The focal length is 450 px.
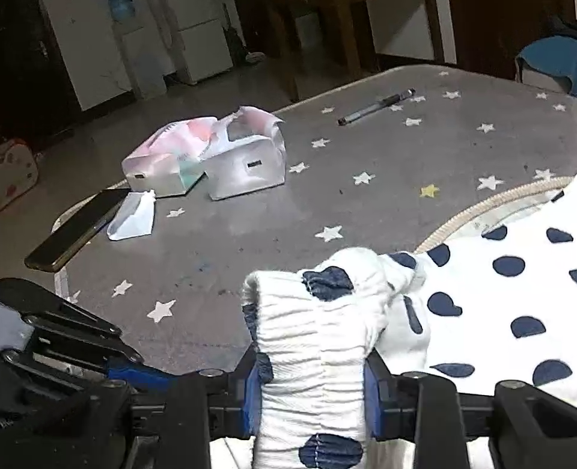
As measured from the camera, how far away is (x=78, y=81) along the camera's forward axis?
159.05 inches

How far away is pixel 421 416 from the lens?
75mm

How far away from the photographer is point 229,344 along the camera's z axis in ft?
0.995

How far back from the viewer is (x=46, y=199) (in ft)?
8.742

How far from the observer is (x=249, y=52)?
4.530 m

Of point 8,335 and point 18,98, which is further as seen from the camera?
point 18,98

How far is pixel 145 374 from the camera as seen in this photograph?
8.57 inches

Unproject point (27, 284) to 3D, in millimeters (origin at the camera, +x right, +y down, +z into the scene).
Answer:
(-166, 30, 248)

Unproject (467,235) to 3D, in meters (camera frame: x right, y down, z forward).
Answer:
(0.143, 0.000, 0.339)

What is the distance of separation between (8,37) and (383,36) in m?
3.566

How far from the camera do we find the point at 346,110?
0.644 m

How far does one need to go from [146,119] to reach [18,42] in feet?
5.752

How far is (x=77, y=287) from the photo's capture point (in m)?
0.419

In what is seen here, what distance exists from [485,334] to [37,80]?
4.761 meters

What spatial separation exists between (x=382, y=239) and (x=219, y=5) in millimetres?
4705

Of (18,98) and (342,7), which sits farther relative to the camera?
(18,98)

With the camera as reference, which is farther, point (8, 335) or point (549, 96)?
point (549, 96)
